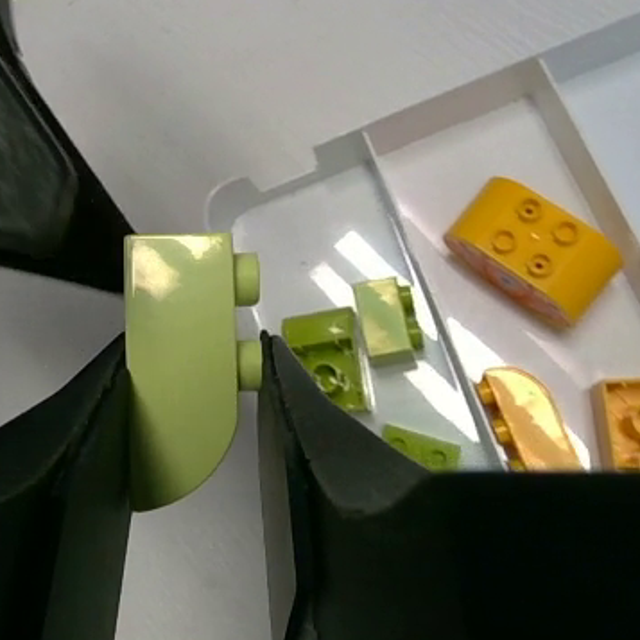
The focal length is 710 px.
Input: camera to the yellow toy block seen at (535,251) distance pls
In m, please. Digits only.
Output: 0.268
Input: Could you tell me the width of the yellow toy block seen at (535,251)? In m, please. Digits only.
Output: 0.042
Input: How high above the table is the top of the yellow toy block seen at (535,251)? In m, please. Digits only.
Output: 0.043
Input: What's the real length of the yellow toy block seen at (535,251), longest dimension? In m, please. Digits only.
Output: 0.059
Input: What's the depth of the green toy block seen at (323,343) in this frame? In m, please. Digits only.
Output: 0.302
